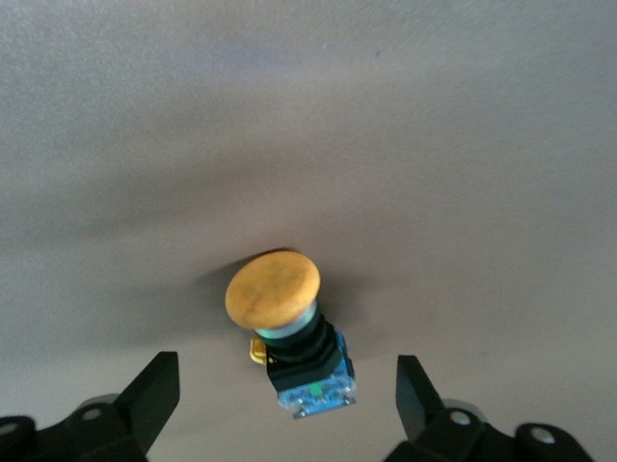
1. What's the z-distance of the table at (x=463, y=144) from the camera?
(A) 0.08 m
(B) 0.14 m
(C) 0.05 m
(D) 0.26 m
B
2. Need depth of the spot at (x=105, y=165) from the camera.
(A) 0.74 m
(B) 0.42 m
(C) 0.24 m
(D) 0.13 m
D
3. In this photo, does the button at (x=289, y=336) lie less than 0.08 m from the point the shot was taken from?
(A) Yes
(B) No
B
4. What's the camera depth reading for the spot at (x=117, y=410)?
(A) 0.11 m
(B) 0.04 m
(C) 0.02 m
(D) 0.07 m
A
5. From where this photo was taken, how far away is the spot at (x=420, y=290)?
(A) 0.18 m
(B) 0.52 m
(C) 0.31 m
A
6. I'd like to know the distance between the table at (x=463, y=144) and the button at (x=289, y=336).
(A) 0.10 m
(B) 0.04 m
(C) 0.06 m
A
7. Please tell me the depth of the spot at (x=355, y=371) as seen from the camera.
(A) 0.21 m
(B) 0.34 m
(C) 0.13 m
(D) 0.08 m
A
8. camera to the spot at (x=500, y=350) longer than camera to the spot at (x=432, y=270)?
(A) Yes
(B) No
A
